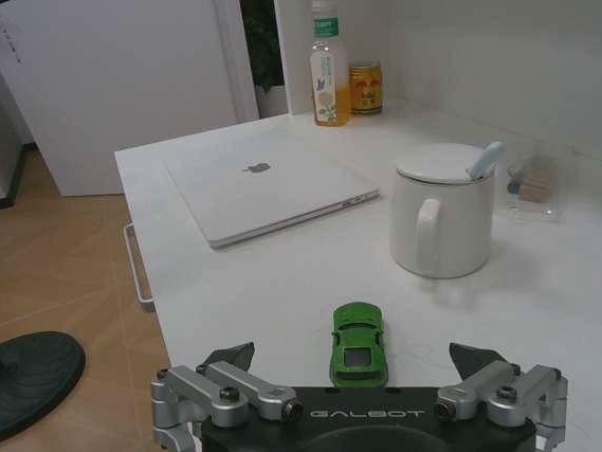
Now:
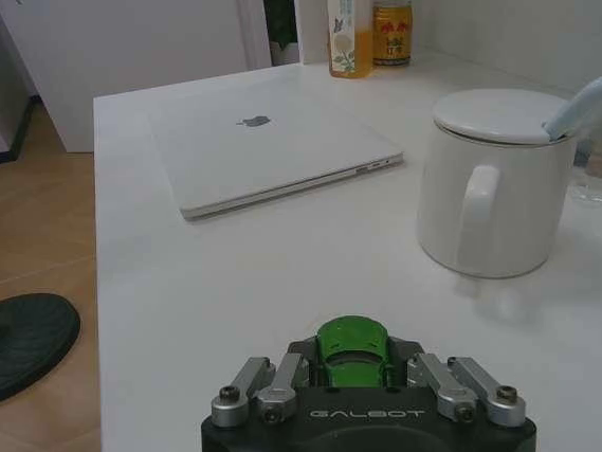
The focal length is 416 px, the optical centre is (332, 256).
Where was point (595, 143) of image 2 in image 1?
[525, 175]
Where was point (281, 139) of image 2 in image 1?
[281, 181]
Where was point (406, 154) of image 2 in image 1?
[381, 189]
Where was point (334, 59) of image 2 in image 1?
[319, 112]
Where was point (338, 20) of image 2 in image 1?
[320, 81]
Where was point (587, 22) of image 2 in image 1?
[519, 79]
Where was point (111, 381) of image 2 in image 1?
[178, 361]
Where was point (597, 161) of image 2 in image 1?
[525, 189]
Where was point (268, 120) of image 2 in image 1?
[268, 166]
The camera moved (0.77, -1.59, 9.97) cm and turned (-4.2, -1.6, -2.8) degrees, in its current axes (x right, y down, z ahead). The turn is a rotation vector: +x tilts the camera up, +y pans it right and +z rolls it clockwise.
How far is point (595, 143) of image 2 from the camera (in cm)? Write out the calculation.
Match in image 1: (525, 175)
Lens distortion: small
With the camera's turn undone = (525, 175) rotated by (4.2, 1.6, 2.8) degrees = (547, 152)
Parallax in x = 547 − 595 = -48 px
Pixels from centre = 547 − 332 = 215 px
Depth = (focal length × move right − pixels from centre × move ahead) / parallax = (416 × 0.77 − 215 × 9.97) / (-48) = (320.32 − 2143.55) / (-48) = -1823.23 / (-48) = 38.0 cm
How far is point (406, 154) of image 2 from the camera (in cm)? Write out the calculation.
Match in image 1: (381, 189)
Lens distortion: small
With the camera's turn undone = (381, 189) rotated by (4.2, 1.6, 2.8) degrees = (398, 160)
Parallax in x = 398 − 406 = -8 px, too small to triangulate
Depth ≈ 41.9 cm
